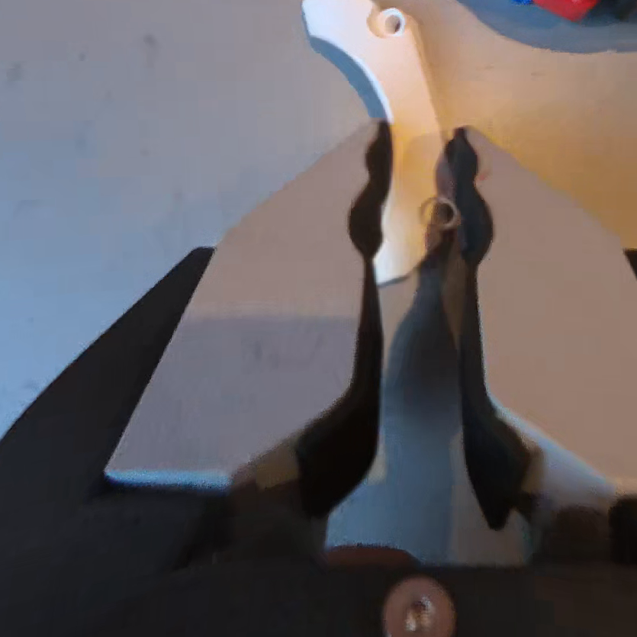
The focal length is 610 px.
What is the depth separation between pixel (x=187, y=305) and pixel (x=192, y=89), the farther of the two? Reply in plain English. About 0.060m.
Camera-to-pixel (x=376, y=72) range? Reply in plain English. Approximately 0.136m.
Tell me if pixel (x=43, y=632) is farther away than pixel (x=180, y=298). Write 1 for yes and 0 for no. 0
Find the distance between pixel (x=441, y=171) and the camera. Reply in plain English. About 0.137m.
How far apart are pixel (x=180, y=298) and pixel (x=43, y=632) in real space, point to point? Reply in plain English. Around 0.041m, point to point.
